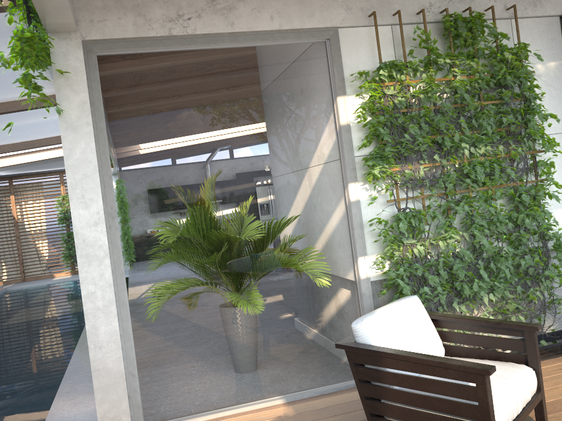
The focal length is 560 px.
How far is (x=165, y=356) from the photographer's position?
12.5 ft

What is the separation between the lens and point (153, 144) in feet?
12.4

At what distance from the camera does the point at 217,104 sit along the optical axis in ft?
12.8

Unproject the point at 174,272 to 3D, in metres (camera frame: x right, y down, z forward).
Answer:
(-0.74, 0.43, 3.82)

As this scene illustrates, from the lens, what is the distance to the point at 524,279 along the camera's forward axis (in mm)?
4340

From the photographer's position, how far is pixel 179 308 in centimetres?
383

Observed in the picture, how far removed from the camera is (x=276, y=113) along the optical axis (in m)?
4.02

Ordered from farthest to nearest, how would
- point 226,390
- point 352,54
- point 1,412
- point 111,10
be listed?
point 1,412, point 352,54, point 226,390, point 111,10

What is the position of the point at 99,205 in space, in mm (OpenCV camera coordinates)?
(-1199, -35, 3641)

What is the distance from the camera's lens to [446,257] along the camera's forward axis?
13.7ft

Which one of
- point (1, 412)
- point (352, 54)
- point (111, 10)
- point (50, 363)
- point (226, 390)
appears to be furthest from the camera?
point (50, 363)

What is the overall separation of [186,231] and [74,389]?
222 centimetres

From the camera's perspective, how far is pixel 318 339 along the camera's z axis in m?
4.09

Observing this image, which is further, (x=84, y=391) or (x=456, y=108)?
(x=84, y=391)

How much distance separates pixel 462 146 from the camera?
4068 millimetres

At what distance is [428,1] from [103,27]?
243cm

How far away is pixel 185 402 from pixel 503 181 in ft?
9.43

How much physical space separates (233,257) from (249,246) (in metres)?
0.14

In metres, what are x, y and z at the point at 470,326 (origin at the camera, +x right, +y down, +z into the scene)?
(1.11, 0.68, 3.29)

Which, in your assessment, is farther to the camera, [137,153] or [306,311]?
[306,311]

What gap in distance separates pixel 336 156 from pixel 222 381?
1813 millimetres

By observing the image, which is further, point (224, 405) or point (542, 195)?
point (542, 195)

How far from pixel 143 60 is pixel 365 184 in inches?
72.2
